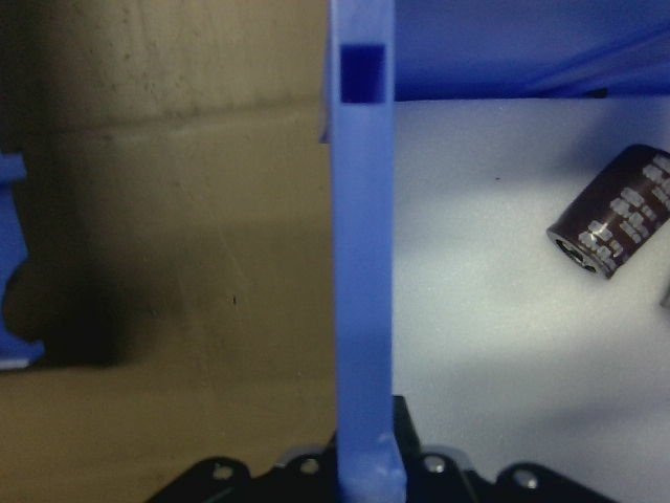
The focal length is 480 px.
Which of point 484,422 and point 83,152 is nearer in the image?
point 484,422

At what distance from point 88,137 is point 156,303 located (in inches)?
4.77

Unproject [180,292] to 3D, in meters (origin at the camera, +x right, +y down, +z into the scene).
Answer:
(-0.113, 0.030, 0.345)

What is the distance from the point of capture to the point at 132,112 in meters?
0.324

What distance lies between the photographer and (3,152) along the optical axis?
1.054ft

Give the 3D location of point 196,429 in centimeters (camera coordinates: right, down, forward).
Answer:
(-10.7, 13.4, 36.3)

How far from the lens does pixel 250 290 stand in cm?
34.9

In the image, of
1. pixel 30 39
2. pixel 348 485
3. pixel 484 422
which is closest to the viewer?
pixel 348 485

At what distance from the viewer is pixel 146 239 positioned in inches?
13.28

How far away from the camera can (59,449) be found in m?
0.357

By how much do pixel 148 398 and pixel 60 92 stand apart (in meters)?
0.221

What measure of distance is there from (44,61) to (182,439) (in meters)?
0.280

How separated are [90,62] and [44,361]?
21.0cm

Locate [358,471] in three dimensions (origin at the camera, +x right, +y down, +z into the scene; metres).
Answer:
(0.004, 0.044, 0.097)

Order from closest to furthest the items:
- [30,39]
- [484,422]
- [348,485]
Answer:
[348,485] < [484,422] < [30,39]

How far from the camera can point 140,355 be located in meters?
0.351

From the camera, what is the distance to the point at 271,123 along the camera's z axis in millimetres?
332

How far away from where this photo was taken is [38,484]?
361mm

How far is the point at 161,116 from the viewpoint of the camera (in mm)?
325

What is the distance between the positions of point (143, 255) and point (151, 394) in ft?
0.341

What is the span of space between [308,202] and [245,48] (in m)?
0.110

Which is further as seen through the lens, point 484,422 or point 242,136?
point 242,136
